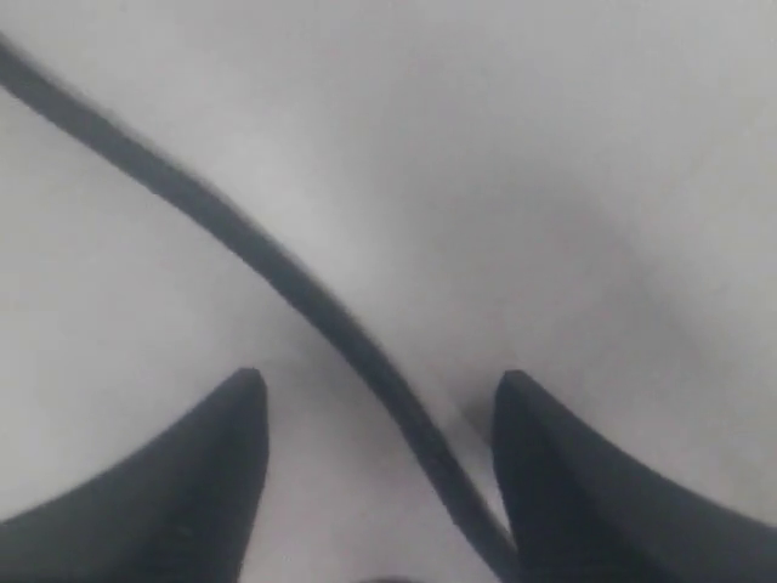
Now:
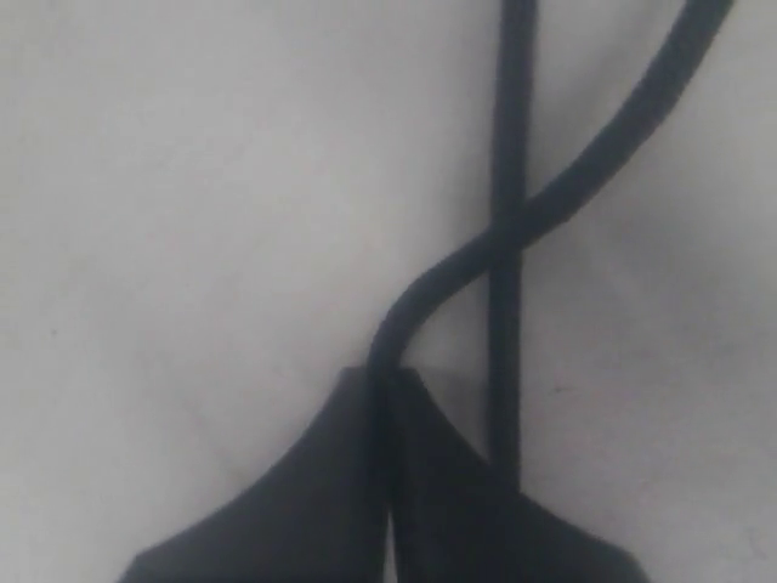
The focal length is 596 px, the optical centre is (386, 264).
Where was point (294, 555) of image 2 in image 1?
on the gripper
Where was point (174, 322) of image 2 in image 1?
out of view
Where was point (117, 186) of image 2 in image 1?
out of view
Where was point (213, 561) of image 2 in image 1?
on the gripper
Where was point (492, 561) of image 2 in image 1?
on the gripper
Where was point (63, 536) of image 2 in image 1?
out of view
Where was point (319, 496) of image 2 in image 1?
on the gripper
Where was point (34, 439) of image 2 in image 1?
out of view
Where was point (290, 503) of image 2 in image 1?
on the gripper
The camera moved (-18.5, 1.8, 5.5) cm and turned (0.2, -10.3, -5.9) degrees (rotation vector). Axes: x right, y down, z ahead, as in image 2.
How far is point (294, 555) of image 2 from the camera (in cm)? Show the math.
Same point in image 1: it moves with the camera, so can't triangulate
Depth by eye ≈ 5.5 cm
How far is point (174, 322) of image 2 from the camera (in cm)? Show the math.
Same point in image 1: out of view, so can't triangulate
Depth by eye ≈ 14.4 cm
